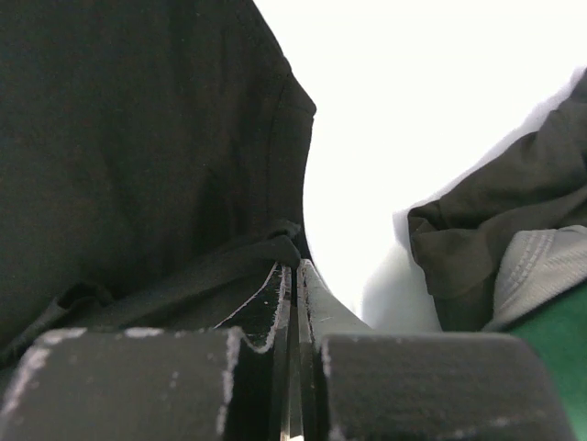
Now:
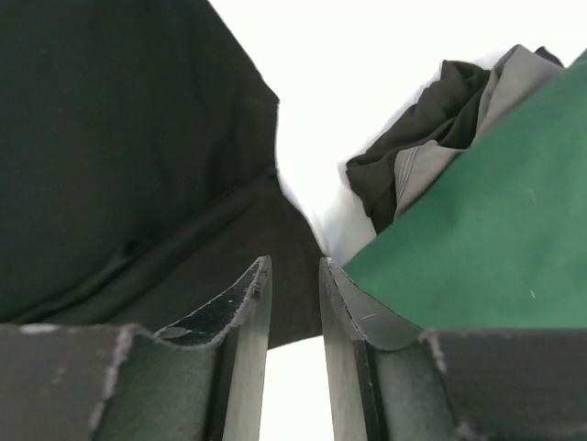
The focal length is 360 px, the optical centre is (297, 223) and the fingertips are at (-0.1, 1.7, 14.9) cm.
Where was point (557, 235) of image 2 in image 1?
out of view
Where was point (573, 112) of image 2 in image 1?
out of view
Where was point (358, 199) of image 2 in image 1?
[419, 270]
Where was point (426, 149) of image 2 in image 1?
[567, 241]
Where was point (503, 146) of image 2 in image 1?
out of view
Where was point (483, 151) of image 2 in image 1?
out of view
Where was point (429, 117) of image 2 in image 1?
[561, 163]
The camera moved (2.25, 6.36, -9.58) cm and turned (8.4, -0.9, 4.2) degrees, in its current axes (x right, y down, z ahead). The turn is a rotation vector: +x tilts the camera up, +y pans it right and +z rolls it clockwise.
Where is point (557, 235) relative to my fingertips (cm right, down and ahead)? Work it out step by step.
Match in image 1: out of view, so can't triangulate
Depth: about 18.8 cm
Right of the camera: about 13.8 cm
Down from the camera: about 0.7 cm
Offset = (right, down, depth) - fingertips = (13.8, 0.7, 18.8) - (-0.1, 1.7, 14.9) = (13.9, -1.0, 3.9) cm
Between the fingers? no
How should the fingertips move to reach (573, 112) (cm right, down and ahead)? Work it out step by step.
Match in image 1: out of view, so can't triangulate
Depth: about 18.8 cm
Right of the camera: about 14.6 cm
Down from the camera: about -5.9 cm
Offset = (right, down, depth) - fingertips = (14.6, -5.9, 18.8) - (-0.1, 1.7, 14.9) = (14.7, -7.6, 3.9) cm
Between the fingers? no
